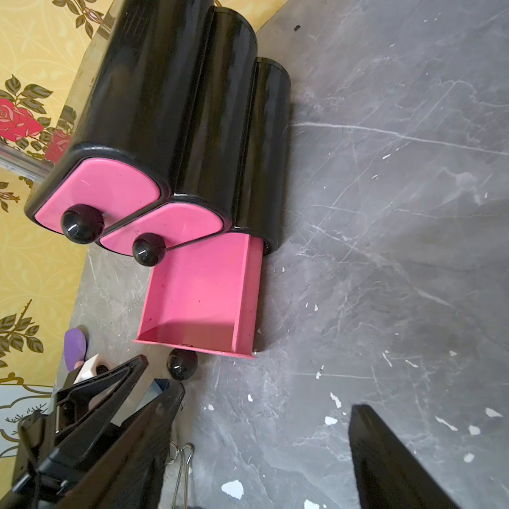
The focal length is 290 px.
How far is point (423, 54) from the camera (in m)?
0.25
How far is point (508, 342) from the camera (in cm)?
15.6
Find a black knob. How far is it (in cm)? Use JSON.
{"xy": [82, 218], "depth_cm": 22.7}
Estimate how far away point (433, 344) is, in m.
0.18
